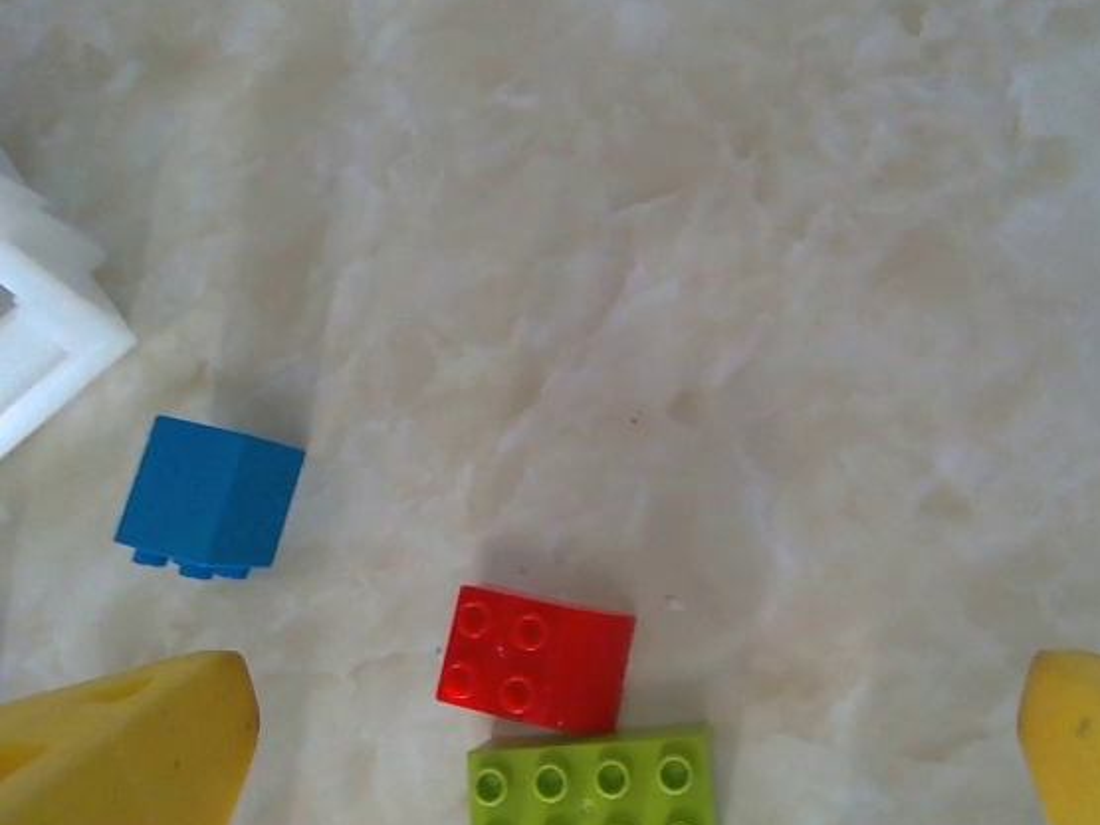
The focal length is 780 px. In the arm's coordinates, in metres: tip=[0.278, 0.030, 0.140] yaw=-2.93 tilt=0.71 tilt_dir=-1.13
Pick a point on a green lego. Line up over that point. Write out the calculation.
Green lego: at (615, 800)
Going straight down, the gripper lands at: (722, 631)
Gap right in the picture ≈ -0.027 m
Gap up in the picture ≈ -0.040 m
Picture right, in the arm's axes = (cos(yaw), sin(yaw)) = (cos(-2.93), sin(-2.93)) = (-0.978, -0.210)
Picture up, in the arm's axes = (-sin(yaw), cos(yaw)) = (0.210, -0.978)
Move = gap right * picture right + gap up * picture up = -0.027 * (-0.978, -0.210) + (-0.040) * (0.210, -0.978) = (0.018, 0.045) m
New position = tip + move = (0.278, 0.030) + (0.018, 0.045) = (0.296, 0.075) m
Length of the move = sqrt(0.018^2 + 0.045^2) = 0.048 m
Lined up before the move (within 0.02 m)? 0.048 >= 0.02, so no
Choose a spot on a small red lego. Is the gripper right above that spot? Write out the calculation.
Small red lego: at (530, 661)
Going straight down, the gripper lands at: (722, 631)
Gap right in the picture ≈ -0.050 m
Gap up in the picture ≈ -0.008 m
Picture right, in the arm's axes = (cos(yaw), sin(yaw)) = (cos(-2.93), sin(-2.93)) = (-0.978, -0.210)
Picture up, in the arm's axes = (-sin(yaw), cos(yaw)) = (0.210, -0.978)
Move = gap right * picture right + gap up * picture up = -0.050 * (-0.978, -0.210) + (-0.008) * (0.210, -0.978) = (0.047, 0.018) m
New position = tip + move = (0.278, 0.030) + (0.047, 0.018) = (0.325, 0.048) m
Length of the move = sqrt(0.047^2 + 0.018^2) = 0.050 m
Lined up (within 0.02 m)? 0.050 >= 0.02, so no
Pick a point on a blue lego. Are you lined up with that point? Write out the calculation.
Blue lego: at (213, 488)
Going straight down, the gripper lands at: (722, 631)
Gap right in the picture ≈ -0.141 m
Gap up in the picture ≈ 0.038 m
Picture right, in the arm's axes = (cos(yaw), sin(yaw)) = (cos(-2.93), sin(-2.93)) = (-0.978, -0.210)
Picture up, in the arm's axes = (-sin(yaw), cos(yaw)) = (0.210, -0.978)
Move = gap right * picture right + gap up * picture up = -0.141 * (-0.978, -0.210) + 0.038 * (0.210, -0.978) = (0.146, -0.008) m
New position = tip + move = (0.278, 0.030) + (0.146, -0.008) = (0.424, 0.022) m
Length of the move = sqrt(0.146^2 + (-0.008)^2) = 0.146 m
Lined up (within 0.02 m)? 0.146 >= 0.02, so no
